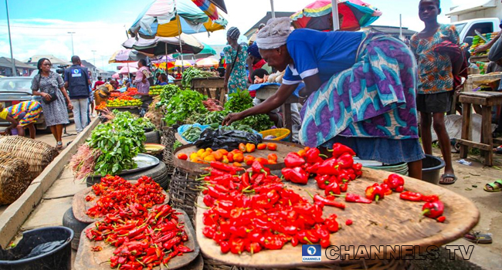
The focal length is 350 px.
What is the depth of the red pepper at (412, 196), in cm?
180.4
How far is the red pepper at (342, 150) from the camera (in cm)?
234.2
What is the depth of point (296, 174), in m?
2.172
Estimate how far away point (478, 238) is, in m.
2.984
